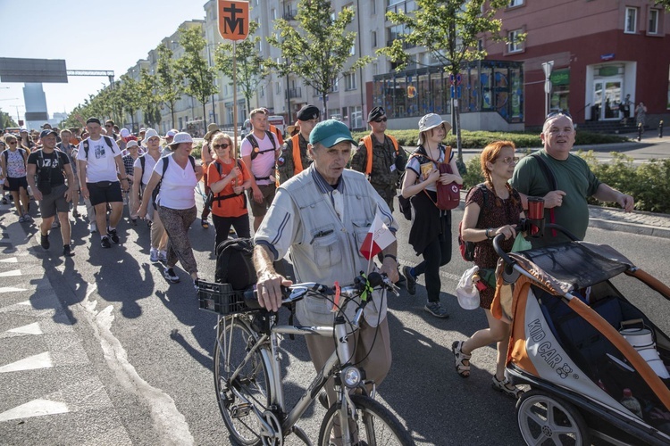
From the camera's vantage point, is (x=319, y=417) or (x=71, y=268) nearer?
(x=319, y=417)

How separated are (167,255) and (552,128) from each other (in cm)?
507

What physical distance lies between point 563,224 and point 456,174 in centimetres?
157

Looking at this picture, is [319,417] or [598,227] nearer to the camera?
[319,417]

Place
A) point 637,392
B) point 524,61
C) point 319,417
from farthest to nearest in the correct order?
point 524,61
point 319,417
point 637,392

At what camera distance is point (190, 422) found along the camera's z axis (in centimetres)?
365

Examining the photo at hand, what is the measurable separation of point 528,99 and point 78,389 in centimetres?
3779

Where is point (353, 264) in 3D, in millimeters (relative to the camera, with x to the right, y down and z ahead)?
(96, 219, 2828)

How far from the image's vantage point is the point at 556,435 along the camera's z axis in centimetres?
288

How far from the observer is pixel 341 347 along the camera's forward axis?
238 centimetres

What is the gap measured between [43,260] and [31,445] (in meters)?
6.07

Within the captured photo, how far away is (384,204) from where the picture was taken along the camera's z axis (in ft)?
9.66

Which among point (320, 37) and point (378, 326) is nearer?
point (378, 326)

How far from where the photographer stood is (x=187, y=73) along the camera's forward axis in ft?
112

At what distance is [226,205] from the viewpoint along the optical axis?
6484 millimetres

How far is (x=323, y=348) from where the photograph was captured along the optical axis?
2.83 metres

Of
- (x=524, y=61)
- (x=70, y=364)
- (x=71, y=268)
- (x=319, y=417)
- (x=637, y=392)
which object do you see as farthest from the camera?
(x=524, y=61)

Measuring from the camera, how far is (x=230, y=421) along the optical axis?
3.32 m

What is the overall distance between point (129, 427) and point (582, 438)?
9.17 feet

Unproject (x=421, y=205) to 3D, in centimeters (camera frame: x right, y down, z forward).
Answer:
(85, -17, 530)

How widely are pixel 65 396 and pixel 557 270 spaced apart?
3.63 m

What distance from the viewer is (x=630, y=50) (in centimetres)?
3256

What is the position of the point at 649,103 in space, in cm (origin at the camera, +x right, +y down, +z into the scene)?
(1989, -753, 3391)
